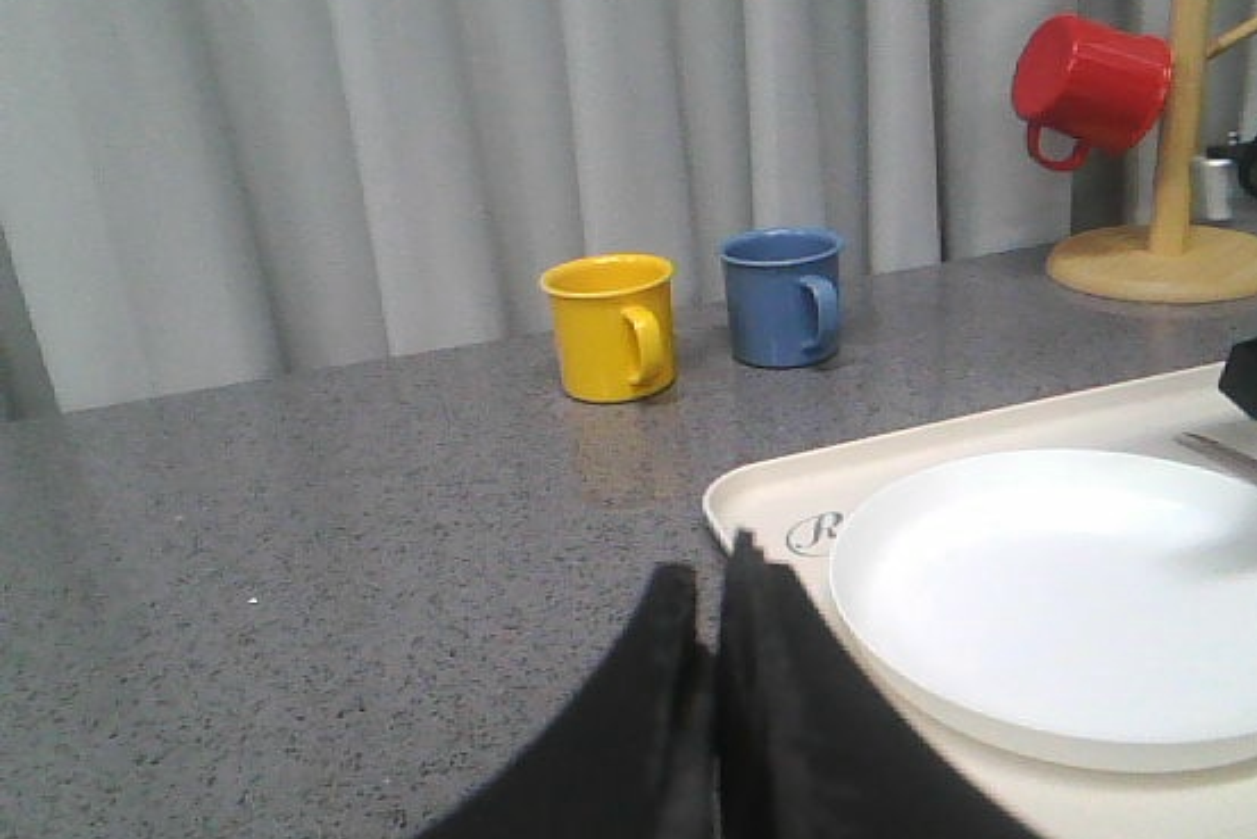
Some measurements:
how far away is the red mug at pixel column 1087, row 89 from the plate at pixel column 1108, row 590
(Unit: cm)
They're about 37.0 cm apart.

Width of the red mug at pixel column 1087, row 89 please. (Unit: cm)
9.7 cm

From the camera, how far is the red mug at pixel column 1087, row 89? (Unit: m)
I'd estimate 0.673 m.

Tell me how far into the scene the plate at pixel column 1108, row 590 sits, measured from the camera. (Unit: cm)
41.5 cm from the camera.

